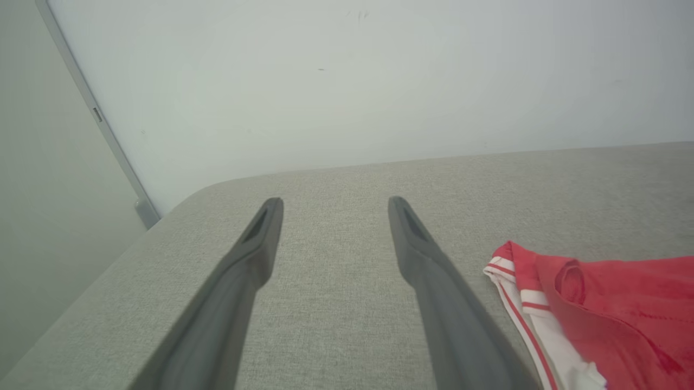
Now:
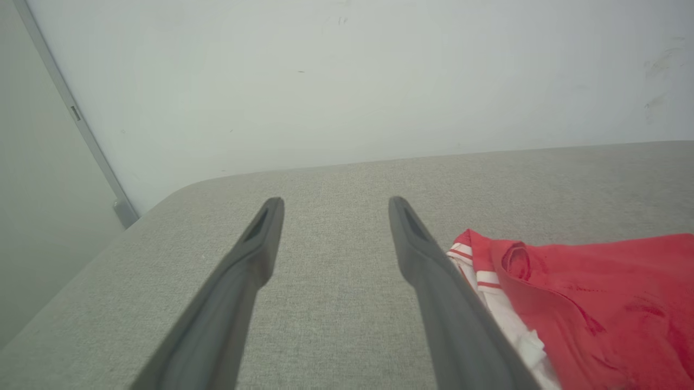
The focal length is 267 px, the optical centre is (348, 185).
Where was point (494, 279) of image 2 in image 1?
[542, 300]
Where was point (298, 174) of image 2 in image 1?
[318, 176]
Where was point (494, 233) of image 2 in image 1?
[535, 244]
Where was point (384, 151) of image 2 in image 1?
[405, 151]
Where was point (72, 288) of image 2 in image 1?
[92, 294]
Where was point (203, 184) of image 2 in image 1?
[221, 185]
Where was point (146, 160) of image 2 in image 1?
[166, 160]
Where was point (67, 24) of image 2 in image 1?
[88, 26]
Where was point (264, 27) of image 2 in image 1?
[282, 24]
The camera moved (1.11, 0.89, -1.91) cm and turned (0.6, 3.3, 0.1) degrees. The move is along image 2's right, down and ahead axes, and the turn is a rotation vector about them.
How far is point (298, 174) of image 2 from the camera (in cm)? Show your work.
Match in image 1: (318, 176)
Lens distortion: small
Without the rotation = (318, 176) rotated by (-0.6, -3.3, -0.1) degrees = (302, 179)
Disparity in y = 179 − 174 = 5 px, too small to triangulate
Estimated depth ≈ 49.0 cm
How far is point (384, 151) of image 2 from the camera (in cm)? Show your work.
Match in image 1: (405, 151)
Lens distortion: small
Without the rotation = (405, 151) rotated by (-0.6, -3.3, -0.1) degrees = (389, 154)
Disparity in x = 389 − 384 = 5 px, too small to triangulate
Estimated depth ≈ 69.7 cm
